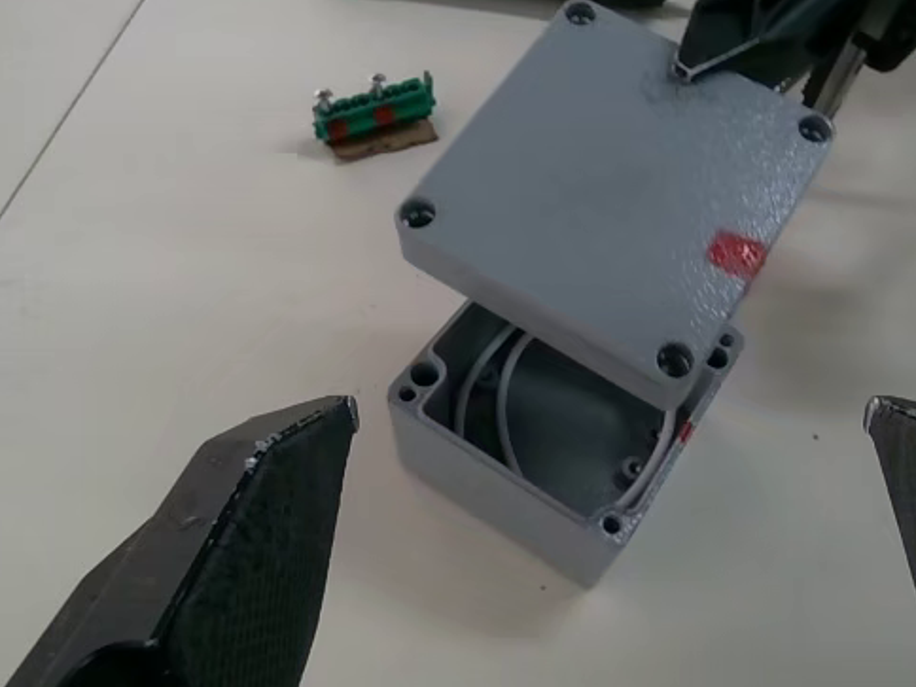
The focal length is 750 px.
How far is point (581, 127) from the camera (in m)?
0.17
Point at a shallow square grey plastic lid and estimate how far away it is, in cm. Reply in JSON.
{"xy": [608, 205], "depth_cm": 15.8}
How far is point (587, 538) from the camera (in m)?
0.18
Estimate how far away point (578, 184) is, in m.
0.16
